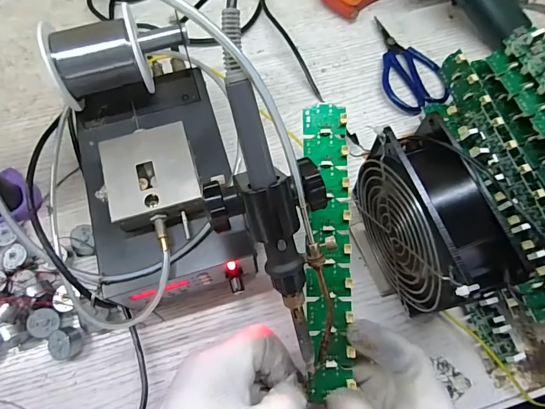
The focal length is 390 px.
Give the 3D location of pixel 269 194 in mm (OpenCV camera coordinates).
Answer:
(-2, -5, 202)

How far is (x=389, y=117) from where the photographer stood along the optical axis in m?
0.40

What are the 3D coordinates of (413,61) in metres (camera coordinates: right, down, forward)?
(0.152, -0.154, 0.424)

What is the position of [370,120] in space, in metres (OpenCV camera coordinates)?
(0.101, -0.087, 0.407)

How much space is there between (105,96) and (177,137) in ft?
0.29

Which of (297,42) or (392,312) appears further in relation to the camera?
(297,42)

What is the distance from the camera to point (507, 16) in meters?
0.41

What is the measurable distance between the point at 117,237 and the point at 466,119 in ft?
1.02

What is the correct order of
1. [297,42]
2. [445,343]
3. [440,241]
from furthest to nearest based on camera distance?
[297,42], [445,343], [440,241]

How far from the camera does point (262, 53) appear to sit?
1.440 feet

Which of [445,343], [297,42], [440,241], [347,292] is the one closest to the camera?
[440,241]

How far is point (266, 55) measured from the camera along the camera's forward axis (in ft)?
1.44

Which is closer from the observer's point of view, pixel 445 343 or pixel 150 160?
pixel 150 160

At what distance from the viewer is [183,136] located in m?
0.29

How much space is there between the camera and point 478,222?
0.769 feet

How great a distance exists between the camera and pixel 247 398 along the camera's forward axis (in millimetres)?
237

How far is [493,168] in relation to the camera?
0.33 metres

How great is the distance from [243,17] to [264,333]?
364mm

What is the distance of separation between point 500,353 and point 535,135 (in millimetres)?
179

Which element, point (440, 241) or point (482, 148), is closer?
point (440, 241)

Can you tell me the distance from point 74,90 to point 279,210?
200 mm

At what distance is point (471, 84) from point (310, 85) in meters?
0.15

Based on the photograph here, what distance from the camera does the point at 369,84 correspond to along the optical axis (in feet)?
1.38
